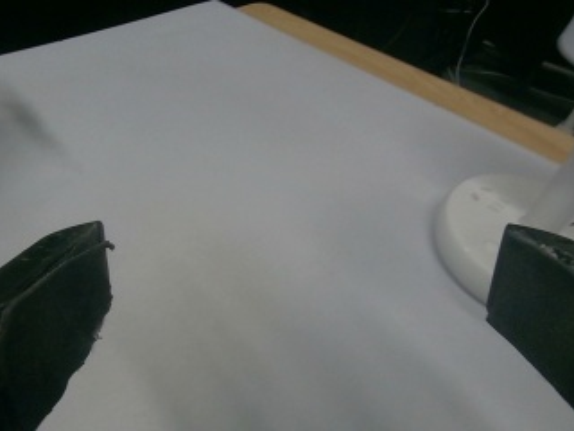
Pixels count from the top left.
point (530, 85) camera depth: 177.4 centimeters
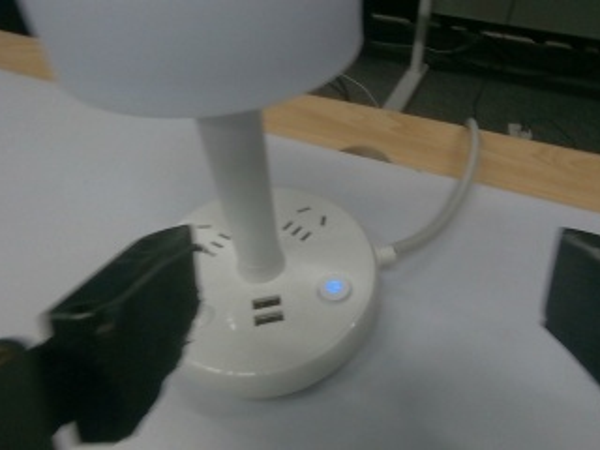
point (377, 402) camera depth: 18.8 centimeters
